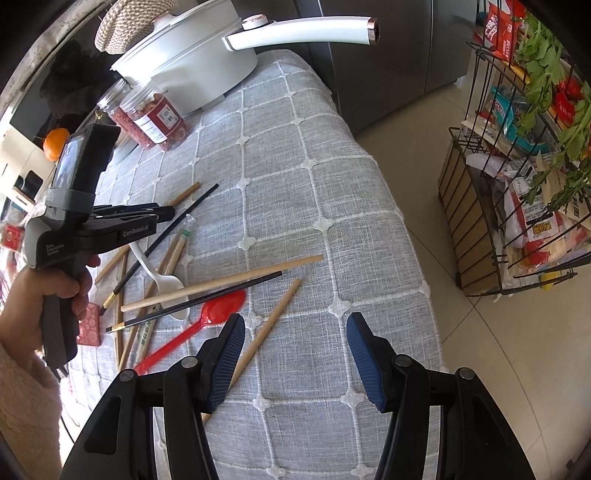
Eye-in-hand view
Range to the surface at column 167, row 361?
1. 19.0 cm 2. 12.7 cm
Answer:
1
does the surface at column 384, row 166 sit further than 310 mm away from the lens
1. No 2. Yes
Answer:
2
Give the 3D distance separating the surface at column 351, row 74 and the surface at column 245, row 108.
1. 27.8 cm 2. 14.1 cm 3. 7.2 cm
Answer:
1
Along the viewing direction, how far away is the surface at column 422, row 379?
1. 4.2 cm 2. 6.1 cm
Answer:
2
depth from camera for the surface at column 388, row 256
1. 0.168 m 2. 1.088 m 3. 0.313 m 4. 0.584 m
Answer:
1
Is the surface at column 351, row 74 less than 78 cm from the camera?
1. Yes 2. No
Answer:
1
